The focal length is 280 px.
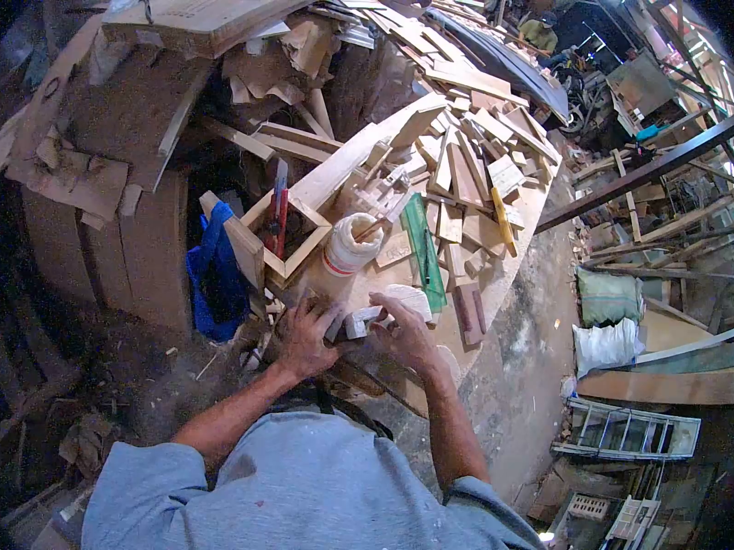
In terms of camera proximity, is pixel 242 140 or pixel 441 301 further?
pixel 242 140

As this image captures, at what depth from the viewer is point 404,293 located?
0.53m

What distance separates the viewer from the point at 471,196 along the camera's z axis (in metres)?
0.61

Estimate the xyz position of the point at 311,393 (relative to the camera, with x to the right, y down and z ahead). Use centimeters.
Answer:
(-9.5, 20.4, 44.9)

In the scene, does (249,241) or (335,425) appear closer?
(249,241)

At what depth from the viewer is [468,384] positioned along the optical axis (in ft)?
5.26

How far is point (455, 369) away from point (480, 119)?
6.506 feet

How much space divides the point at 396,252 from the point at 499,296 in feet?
0.96

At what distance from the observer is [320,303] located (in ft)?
1.51

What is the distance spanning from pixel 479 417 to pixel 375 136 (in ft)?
5.64

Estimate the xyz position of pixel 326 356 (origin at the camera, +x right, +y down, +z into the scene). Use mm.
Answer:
(-64, 129, 434)

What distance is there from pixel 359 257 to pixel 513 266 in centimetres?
47.0

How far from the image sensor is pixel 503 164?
68.7 cm

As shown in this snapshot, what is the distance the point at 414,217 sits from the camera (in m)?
0.59

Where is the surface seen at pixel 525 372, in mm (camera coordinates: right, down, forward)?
(1154, 696, 1729)

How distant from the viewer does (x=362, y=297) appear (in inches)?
20.71

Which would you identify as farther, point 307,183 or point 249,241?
point 307,183

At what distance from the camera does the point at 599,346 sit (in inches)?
68.61

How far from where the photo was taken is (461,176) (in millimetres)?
612

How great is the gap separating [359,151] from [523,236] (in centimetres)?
52.0

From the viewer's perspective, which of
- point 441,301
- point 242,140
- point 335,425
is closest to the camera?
point 335,425

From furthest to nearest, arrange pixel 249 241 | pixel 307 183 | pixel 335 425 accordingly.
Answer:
pixel 307 183 > pixel 335 425 > pixel 249 241

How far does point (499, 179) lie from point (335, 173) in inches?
18.56
